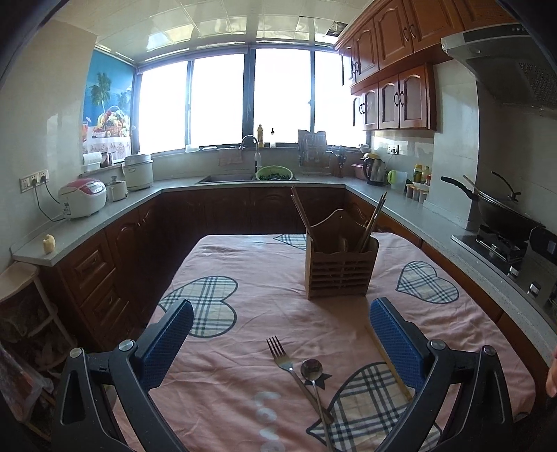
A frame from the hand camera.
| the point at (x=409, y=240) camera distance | 80 cm |
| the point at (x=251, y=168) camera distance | 193 cm |
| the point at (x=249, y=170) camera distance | 193 cm |
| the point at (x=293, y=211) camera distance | 158 cm |
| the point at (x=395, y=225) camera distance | 90 cm |
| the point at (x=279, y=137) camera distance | 201 cm |
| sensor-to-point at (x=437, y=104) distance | 76 cm |
